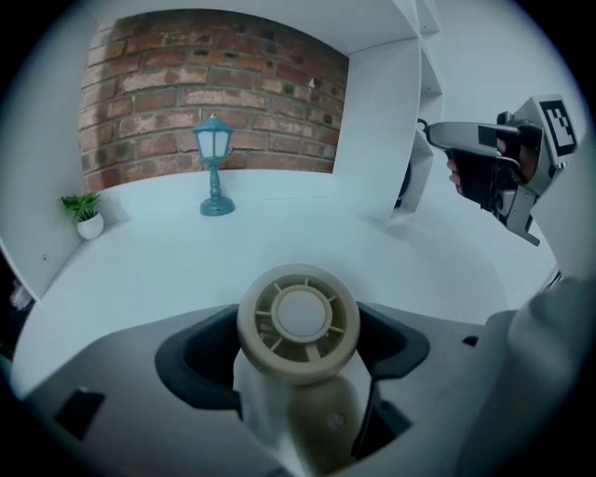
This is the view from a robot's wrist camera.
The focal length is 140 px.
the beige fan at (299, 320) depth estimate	7.3 cm
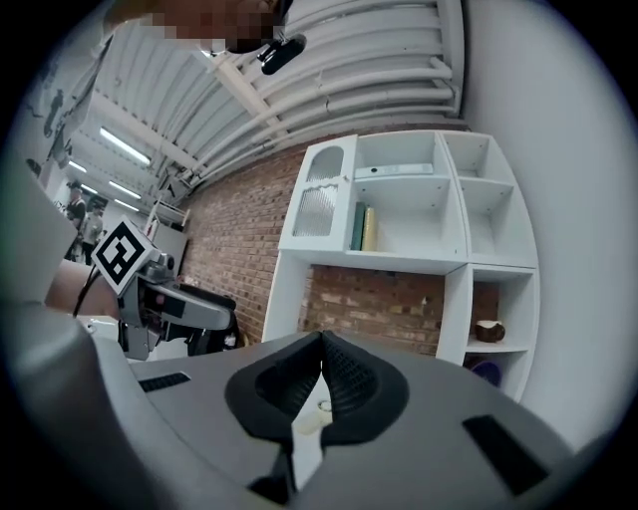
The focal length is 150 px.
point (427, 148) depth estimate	62.6 cm
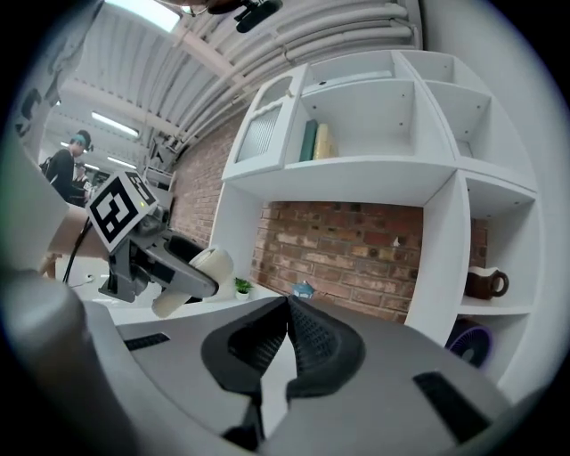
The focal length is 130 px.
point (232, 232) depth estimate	59.0 cm
